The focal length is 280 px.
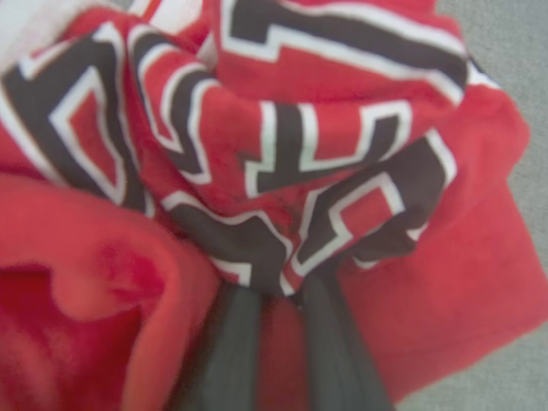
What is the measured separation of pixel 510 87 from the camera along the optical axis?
0.111m

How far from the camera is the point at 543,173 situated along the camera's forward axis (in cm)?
11.5

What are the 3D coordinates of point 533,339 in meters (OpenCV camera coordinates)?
(0.123, 0.064, 0.120)

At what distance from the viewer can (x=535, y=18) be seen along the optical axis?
0.372 feet

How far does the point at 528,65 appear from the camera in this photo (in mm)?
113

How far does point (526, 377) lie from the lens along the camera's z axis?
12.2 centimetres

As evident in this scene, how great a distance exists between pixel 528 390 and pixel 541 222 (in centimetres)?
8.3

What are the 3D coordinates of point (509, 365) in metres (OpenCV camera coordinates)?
(0.110, 0.075, 0.120)

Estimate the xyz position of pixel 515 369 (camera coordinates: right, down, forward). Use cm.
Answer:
(11.4, 7.8, 12.1)

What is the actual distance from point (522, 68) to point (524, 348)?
0.428ft

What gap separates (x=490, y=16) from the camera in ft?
0.361

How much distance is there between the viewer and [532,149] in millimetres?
112

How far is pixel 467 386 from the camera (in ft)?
0.388

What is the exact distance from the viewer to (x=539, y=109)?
0.374ft
